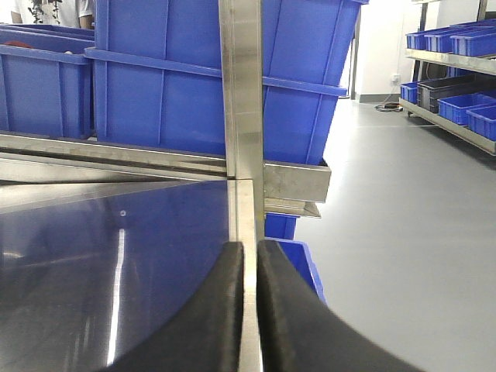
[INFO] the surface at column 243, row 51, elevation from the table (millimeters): 215
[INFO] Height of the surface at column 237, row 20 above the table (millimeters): 259
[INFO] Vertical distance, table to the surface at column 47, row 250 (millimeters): 0
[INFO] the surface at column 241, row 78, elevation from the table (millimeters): 174
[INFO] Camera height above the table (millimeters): 246
